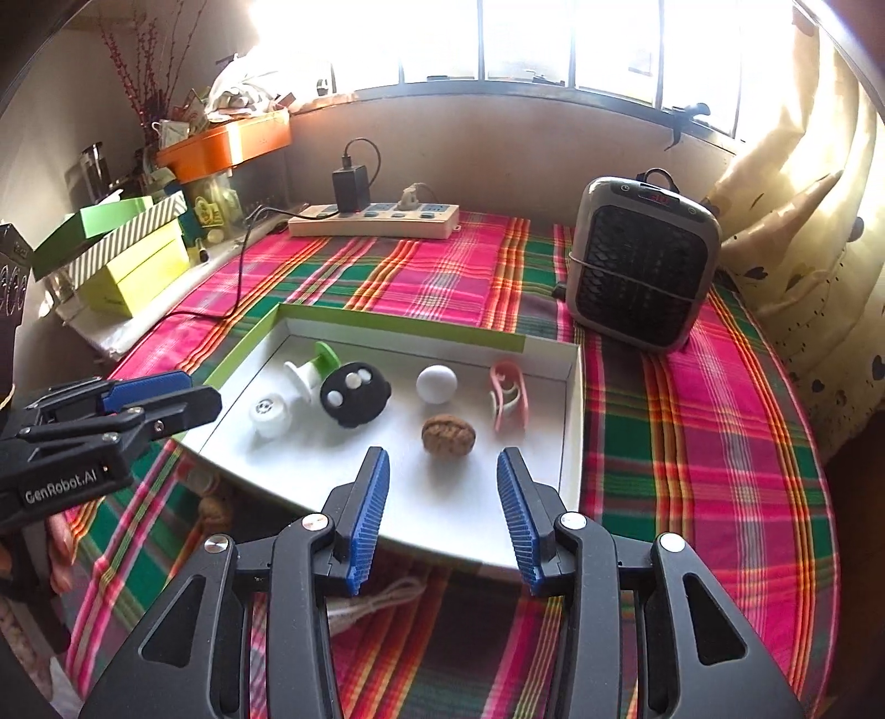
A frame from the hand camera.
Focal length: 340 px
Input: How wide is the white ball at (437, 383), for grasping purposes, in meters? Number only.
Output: 0.026
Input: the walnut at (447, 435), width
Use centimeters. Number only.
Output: 2.9
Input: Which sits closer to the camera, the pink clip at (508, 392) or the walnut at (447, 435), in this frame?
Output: walnut
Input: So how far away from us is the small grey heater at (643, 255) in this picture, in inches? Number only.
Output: 8.0
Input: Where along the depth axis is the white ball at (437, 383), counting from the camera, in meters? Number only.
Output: 0.210
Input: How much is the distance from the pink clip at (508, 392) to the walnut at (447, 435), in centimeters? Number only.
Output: 5.3
